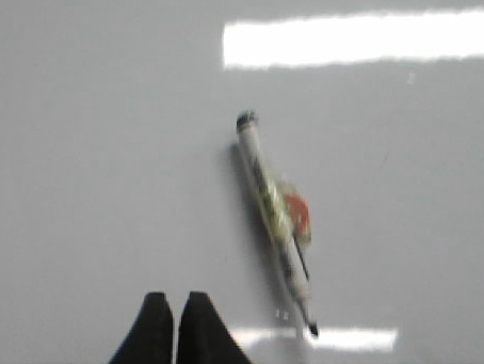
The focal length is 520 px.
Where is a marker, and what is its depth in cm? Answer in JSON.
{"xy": [276, 218], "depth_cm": 31.6}
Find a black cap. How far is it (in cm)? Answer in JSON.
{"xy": [247, 116], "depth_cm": 34.1}
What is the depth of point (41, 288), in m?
0.329
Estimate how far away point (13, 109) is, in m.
0.368
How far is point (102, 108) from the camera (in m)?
0.369
